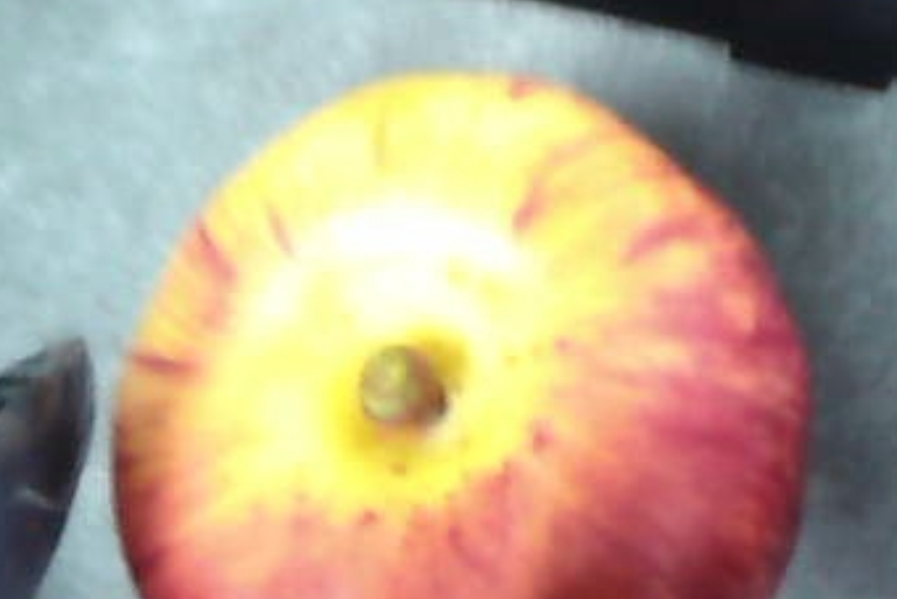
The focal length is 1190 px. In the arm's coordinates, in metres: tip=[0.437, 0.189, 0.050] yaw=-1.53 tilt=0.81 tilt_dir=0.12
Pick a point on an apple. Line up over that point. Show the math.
Apple: at (465, 407)
Where the gripper would land: (510, 371)
Error right in the picture ≈ -0.001 m
Error up in the picture ≈ -0.010 m
Picture right, in the arm's axes = (cos(yaw), sin(yaw)) = (cos(-1.53), sin(-1.53)) = (0.041, -0.999)
Picture up, in the arm's axes = (-sin(yaw), cos(yaw)) = (0.999, 0.041)
Move = error right × picture right + error up × picture up = -0.001 × (0.041, -0.999) + (-0.010) × (0.999, 0.041) = (-0.010, 0.001) m
Target = tip + move = (0.437, 0.189) + (-0.010, 0.001) = (0.427, 0.190) m
Length of the move = √((-0.010)² + 0.001²) = 0.010 m
Lined up before the move (within 0.02 m)? 0.010 < 0.02, so yes
